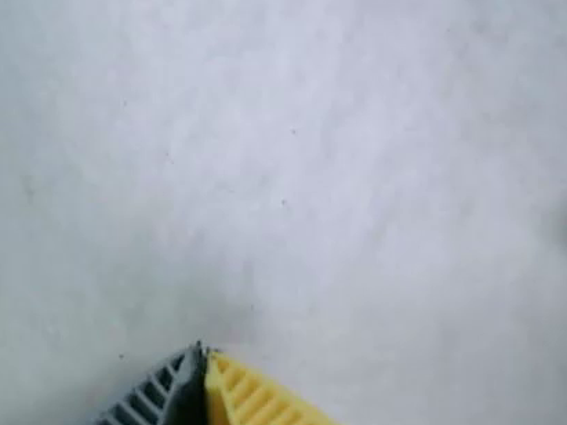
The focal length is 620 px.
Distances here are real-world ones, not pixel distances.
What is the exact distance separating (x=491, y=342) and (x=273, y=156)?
66 mm

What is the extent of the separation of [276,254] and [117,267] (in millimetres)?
38

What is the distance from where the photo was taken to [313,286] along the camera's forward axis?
0.14 m

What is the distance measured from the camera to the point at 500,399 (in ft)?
0.46

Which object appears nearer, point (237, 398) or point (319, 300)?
point (237, 398)

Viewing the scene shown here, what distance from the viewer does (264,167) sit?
15.2 centimetres

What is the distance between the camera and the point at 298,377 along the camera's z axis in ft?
0.46

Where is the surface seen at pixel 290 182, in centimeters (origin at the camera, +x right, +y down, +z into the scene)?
(0.2, -0.7, 15.1)

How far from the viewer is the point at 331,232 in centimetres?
14.8

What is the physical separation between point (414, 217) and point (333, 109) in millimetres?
33

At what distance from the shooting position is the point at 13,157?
15.3cm

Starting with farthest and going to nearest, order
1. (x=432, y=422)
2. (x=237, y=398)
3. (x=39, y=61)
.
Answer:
(x=39, y=61)
(x=432, y=422)
(x=237, y=398)

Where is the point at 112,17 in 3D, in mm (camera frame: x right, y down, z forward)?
(-44, -50, 162)

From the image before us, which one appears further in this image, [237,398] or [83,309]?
[83,309]

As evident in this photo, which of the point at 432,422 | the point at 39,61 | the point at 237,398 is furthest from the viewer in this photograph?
the point at 39,61

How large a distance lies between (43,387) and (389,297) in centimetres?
8.3

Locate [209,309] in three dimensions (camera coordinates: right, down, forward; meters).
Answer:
(-0.017, 0.023, 0.143)

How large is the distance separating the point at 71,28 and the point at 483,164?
0.11 meters

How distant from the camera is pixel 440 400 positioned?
0.14 meters

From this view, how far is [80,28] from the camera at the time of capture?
0.528 ft

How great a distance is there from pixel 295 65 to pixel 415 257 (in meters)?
0.06

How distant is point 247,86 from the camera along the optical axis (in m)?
0.16

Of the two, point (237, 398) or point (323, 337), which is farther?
point (323, 337)
